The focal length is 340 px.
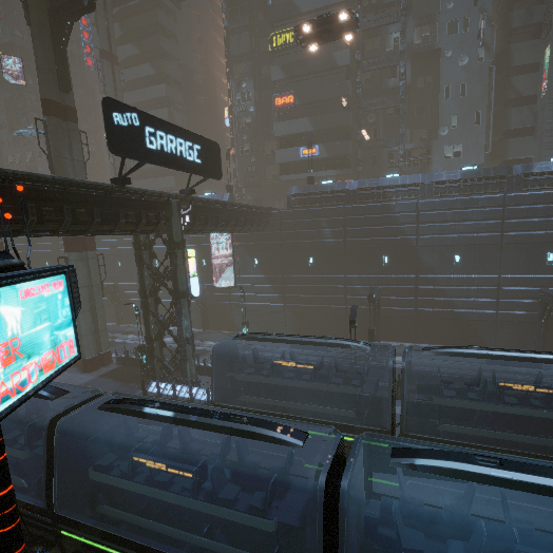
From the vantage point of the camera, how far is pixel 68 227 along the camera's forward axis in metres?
14.5

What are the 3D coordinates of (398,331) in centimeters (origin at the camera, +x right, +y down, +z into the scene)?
(1072, 490, 2884)

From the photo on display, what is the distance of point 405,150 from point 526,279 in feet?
68.4

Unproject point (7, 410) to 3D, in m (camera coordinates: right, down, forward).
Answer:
(-2.97, 1.49, 3.82)

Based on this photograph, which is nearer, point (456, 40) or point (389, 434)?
point (389, 434)

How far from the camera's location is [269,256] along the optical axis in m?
32.8

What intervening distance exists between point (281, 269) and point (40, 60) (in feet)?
73.8

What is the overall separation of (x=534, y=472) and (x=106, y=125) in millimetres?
15984

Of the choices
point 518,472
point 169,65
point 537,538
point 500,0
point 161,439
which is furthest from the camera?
point 169,65

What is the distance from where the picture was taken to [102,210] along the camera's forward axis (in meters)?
16.3

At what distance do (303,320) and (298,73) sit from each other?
2765cm

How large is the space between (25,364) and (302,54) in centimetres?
4347

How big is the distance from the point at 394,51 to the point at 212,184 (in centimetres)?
3280

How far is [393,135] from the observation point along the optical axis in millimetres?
39843

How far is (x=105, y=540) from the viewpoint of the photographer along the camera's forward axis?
909 centimetres

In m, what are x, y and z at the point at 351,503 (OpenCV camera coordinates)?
(1.65, 4.97, 7.03)

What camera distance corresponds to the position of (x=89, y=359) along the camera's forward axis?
84.6ft

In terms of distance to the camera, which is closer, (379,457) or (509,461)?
(509,461)

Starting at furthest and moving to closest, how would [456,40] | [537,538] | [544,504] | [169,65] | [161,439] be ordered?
[169,65]
[456,40]
[544,504]
[161,439]
[537,538]

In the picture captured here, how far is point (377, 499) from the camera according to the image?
1309 cm

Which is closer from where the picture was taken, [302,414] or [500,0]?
[302,414]

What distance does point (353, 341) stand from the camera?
13.8 metres

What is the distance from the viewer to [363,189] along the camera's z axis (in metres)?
28.8
